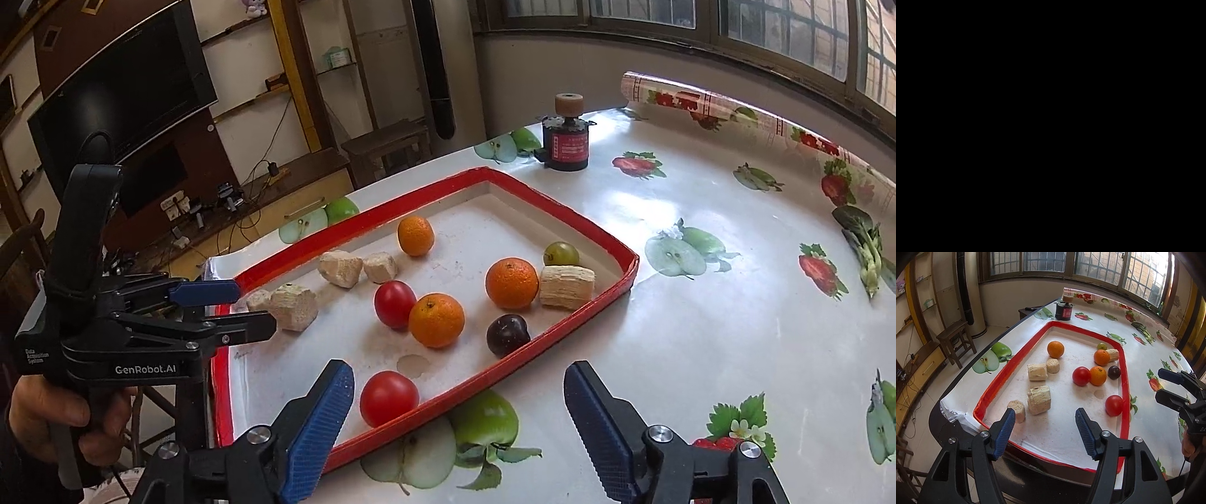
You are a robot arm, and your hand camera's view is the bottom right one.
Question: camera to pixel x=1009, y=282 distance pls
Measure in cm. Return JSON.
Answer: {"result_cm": 118.2}

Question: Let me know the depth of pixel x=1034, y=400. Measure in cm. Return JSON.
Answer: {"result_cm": 14.6}

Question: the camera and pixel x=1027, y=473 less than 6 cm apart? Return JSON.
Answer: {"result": false}

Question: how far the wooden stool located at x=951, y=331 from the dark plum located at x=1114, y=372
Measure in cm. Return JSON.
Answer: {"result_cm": 149.0}

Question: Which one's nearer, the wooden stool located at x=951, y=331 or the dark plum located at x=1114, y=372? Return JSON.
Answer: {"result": "dark plum"}

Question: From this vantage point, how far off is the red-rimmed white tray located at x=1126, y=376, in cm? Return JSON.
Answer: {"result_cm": 19.1}

